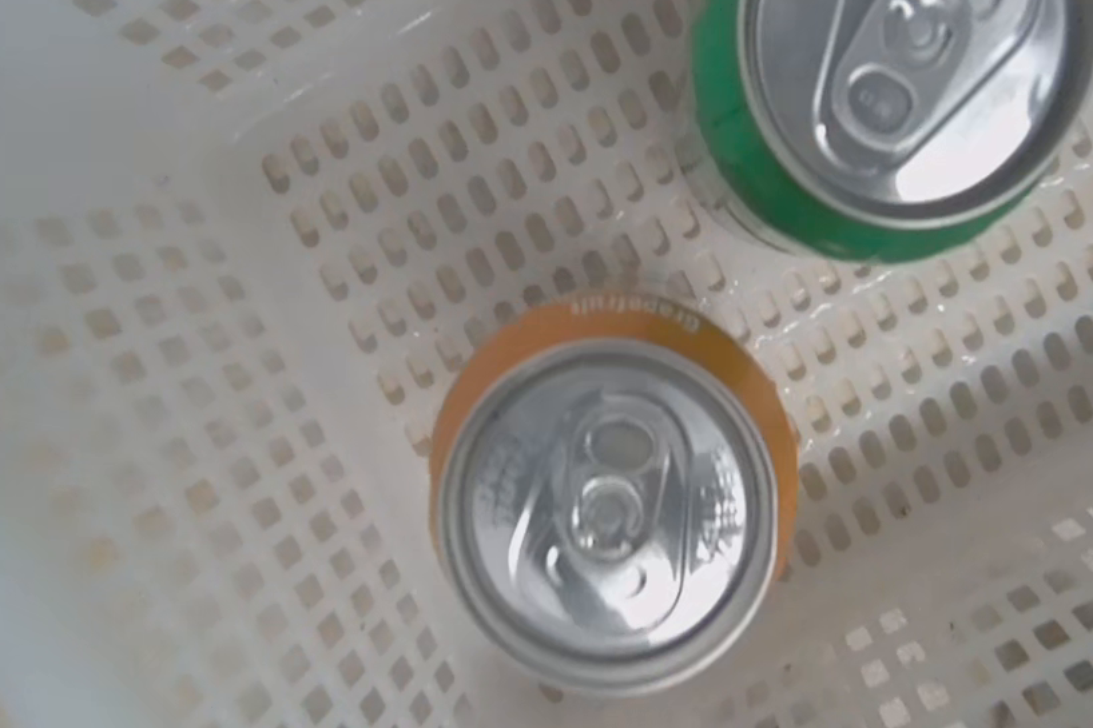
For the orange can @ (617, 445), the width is 58 millimetres.
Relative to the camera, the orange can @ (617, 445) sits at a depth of 141 millimetres.
